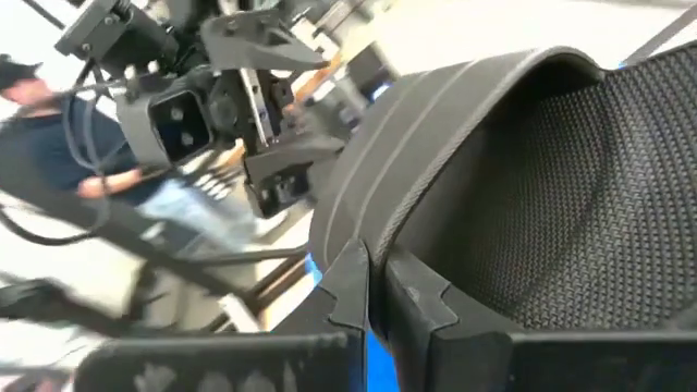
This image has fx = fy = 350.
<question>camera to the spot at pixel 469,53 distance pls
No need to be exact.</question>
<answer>around 2466 millimetres</answer>
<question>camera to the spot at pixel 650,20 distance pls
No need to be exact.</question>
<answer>around 1674 millimetres</answer>
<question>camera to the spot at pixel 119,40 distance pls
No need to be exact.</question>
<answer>around 251 millimetres</answer>
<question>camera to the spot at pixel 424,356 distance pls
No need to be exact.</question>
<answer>around 67 millimetres</answer>
